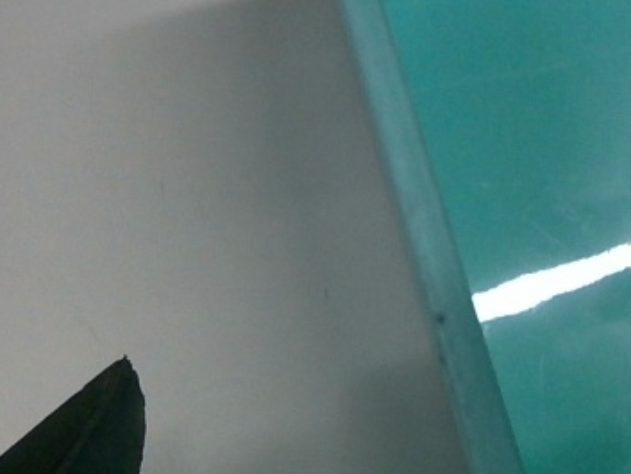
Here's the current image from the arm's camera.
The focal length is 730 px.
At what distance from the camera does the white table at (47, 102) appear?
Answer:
Approx. 19.4 cm
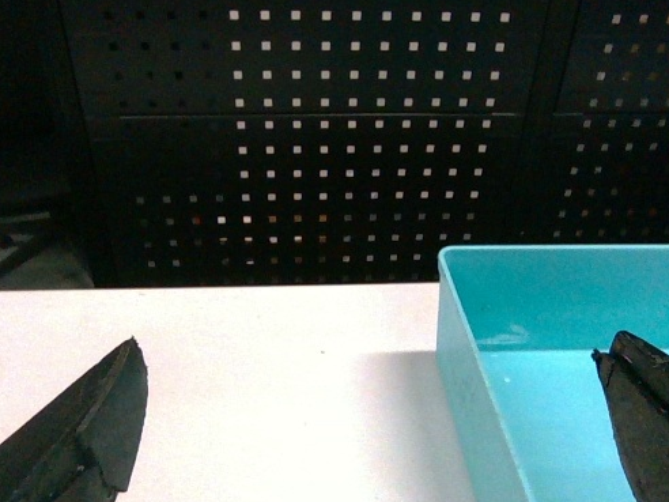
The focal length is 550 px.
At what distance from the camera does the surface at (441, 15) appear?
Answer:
Approx. 67.5 cm
